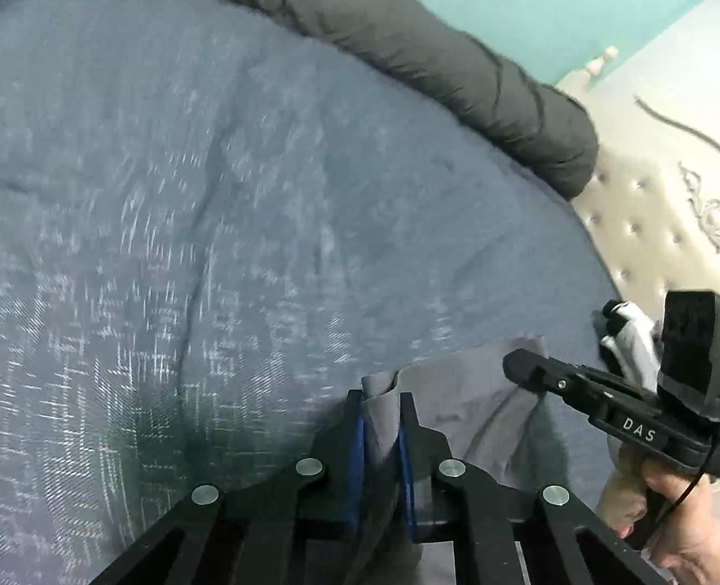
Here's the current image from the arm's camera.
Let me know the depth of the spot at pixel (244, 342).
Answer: About 0.166 meters.
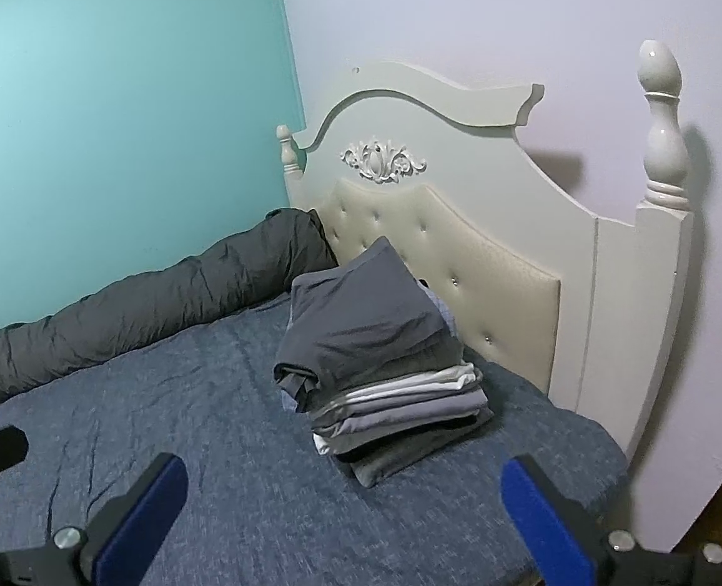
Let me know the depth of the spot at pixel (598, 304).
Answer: About 0.493 meters.
